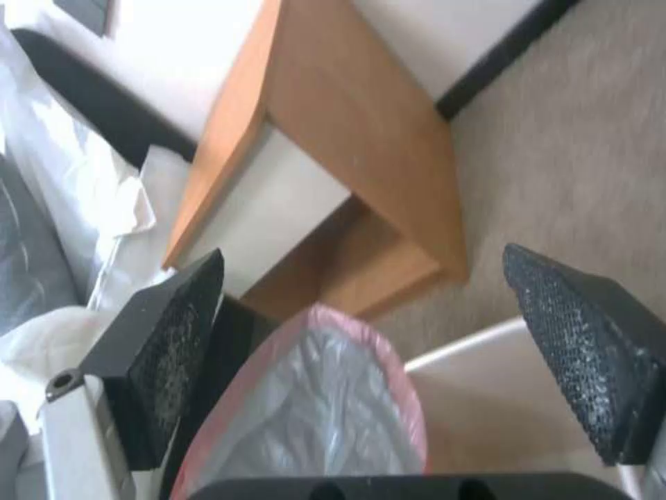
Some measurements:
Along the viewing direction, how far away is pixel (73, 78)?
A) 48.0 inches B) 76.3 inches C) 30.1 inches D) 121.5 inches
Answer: C
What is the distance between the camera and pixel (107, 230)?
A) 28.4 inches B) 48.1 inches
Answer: A
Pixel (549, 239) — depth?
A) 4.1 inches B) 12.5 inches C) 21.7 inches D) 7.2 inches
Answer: C
